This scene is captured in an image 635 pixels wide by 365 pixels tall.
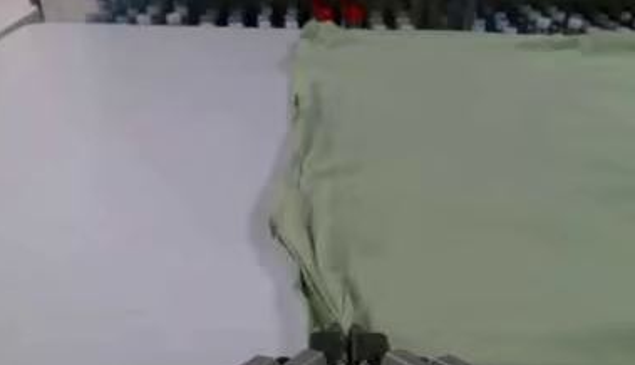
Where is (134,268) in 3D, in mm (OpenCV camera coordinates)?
(-87, 41, 259)

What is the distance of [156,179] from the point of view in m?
0.33

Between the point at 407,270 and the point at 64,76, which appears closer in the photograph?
the point at 407,270

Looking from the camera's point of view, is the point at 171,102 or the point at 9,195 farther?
the point at 171,102

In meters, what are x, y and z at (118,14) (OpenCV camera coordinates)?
(-0.530, -0.445, 1.478)

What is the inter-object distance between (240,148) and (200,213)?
0.08 m

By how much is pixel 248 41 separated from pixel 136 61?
114 millimetres

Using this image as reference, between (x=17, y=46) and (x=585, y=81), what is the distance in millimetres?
523

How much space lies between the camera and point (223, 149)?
363 millimetres

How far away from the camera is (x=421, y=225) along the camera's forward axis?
29.3 centimetres

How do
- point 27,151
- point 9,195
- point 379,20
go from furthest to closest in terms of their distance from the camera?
1. point 379,20
2. point 27,151
3. point 9,195

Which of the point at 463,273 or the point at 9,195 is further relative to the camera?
the point at 9,195

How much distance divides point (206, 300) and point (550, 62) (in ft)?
1.37

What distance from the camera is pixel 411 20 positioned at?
4.954 feet

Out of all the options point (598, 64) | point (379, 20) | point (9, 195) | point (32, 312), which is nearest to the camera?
point (32, 312)

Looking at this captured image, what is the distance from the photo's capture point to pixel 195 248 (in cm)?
27.4

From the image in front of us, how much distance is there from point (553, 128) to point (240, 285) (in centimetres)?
26.7

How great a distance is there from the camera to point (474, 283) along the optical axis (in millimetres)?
254

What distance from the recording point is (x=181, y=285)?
9.84 inches

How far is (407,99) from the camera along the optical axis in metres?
0.44

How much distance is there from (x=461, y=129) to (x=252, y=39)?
10.28 inches

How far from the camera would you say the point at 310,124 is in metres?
0.39

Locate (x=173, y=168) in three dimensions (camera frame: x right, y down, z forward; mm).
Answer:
(-89, -8, 340)
